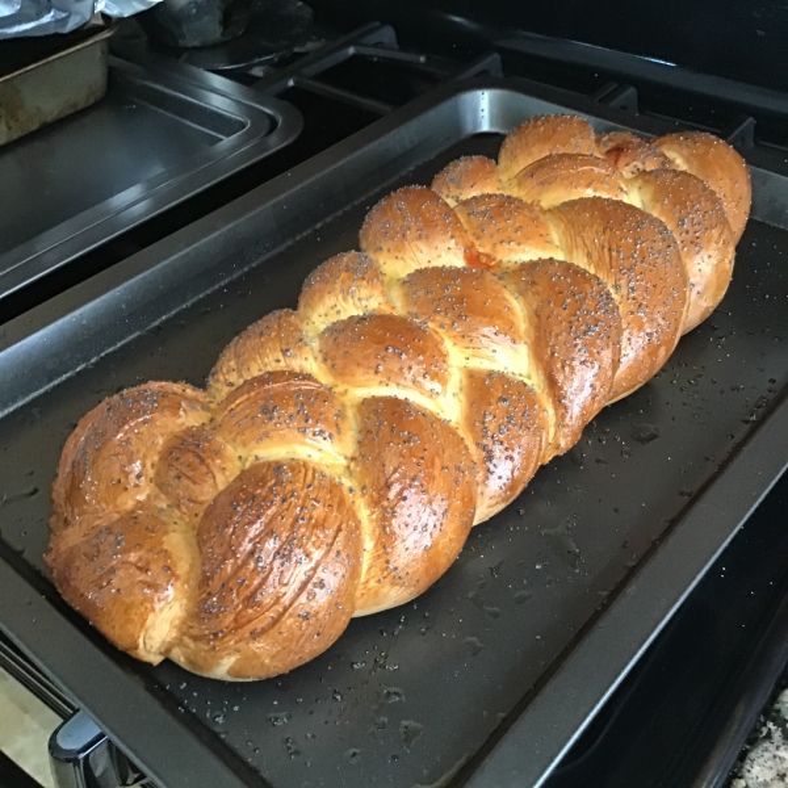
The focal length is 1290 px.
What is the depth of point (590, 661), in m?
0.49
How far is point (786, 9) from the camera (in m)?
0.70
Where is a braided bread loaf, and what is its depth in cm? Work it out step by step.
Position in the image: (394, 399)
Endpoints: (84, 615), (730, 153)
Apparent size = sqrt((730 - 84)^2 + (615 - 153)^2) = 794 px
Physical size ≈ 33.0 cm
Distance = focal length * physical size / apparent size = 1290 * 33.0 / 794 = 53.6 cm
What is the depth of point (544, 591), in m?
0.54
